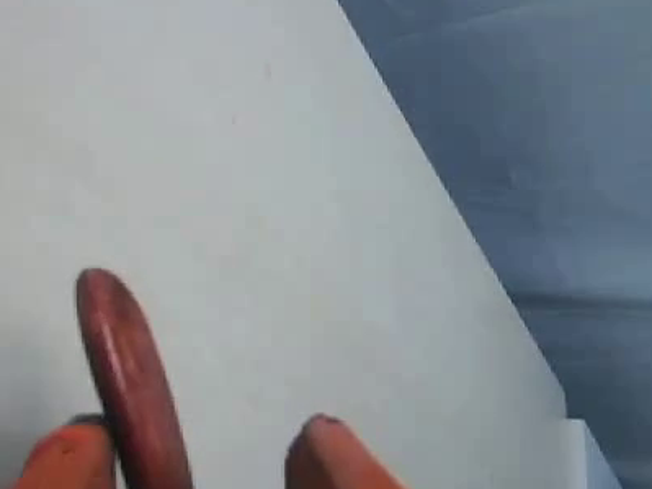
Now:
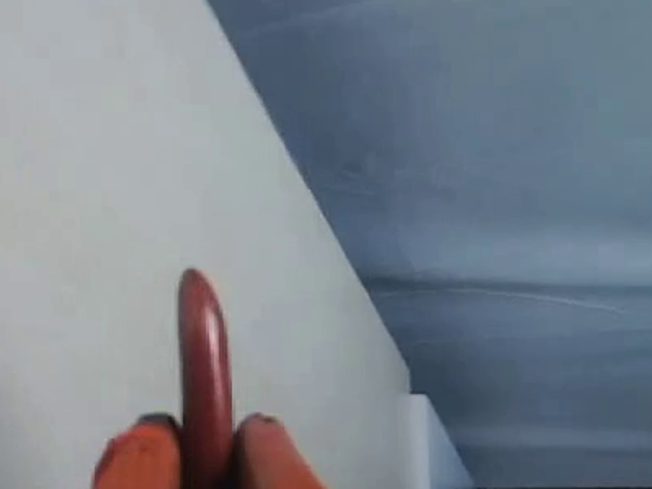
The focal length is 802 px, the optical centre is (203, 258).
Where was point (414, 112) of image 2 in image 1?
[564, 119]
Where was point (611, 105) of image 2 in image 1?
out of view
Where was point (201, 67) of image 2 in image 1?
[340, 79]
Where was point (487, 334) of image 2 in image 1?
out of view
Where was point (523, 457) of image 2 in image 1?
out of view
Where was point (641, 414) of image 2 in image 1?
out of view
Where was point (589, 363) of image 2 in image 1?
out of view
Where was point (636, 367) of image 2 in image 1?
out of view
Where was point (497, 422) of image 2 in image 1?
out of view
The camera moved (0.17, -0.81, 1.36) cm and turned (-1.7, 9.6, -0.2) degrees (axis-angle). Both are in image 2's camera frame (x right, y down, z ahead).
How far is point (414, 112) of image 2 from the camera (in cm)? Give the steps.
In image 1: (564, 119)
Lens distortion: small
Corrected for the turn = (564, 119) rotated by (1.7, -9.6, 0.2) degrees = (414, 104)
Parallax in y = 104 - 112 = -8 px, too small to triangulate
Depth by eye ≈ 70.6 cm
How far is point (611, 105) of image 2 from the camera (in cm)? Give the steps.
In image 1: out of view, so can't triangulate
Depth by eye ≈ 68.4 cm
